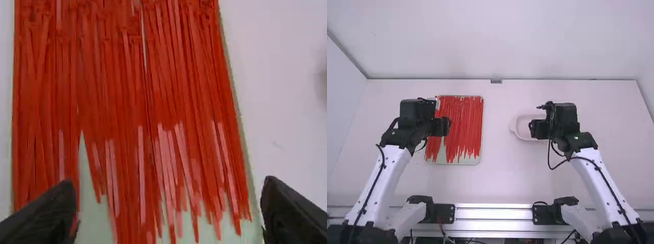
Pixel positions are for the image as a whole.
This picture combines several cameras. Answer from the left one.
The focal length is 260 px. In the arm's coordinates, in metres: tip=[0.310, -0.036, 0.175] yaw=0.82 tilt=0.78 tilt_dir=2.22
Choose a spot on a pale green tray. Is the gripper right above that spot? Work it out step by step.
Pale green tray: pixel (243, 238)
Where the gripper would land: (138, 183)
Gap right in the picture ≈ 0.123 m
Gap up in the picture ≈ -0.062 m
Picture right, in the arm's axes = (cos(yaw), sin(yaw)) = (cos(0.82), sin(0.82)) = (0.682, 0.731)
Picture up, in the arm's axes = (-sin(yaw), cos(yaw)) = (-0.731, 0.682)
Move = gap right * picture right + gap up * picture up = 0.123 * (0.682, 0.731) + (-0.062) * (-0.731, 0.682) = (0.129, 0.048) m
Goal = tip + move = (0.310, -0.036) + (0.129, 0.048) = (0.439, 0.012) m
Length of the move = sqrt(0.129^2 + 0.048^2) = 0.138 m
Lined up (within 0.02 m)? 0.138 >= 0.02, so no
